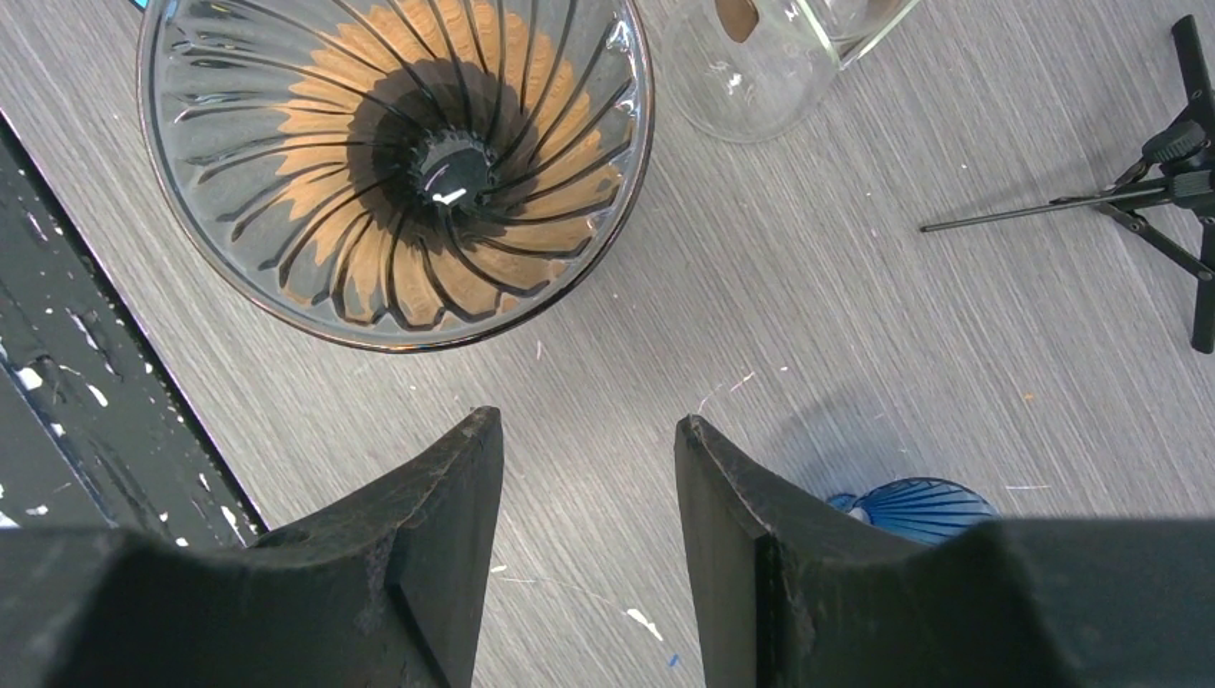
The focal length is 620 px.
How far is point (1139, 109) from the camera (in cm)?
35.2
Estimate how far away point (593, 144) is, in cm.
15.8
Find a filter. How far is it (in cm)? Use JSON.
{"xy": [399, 142], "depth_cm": 19.9}
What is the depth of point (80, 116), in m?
0.31
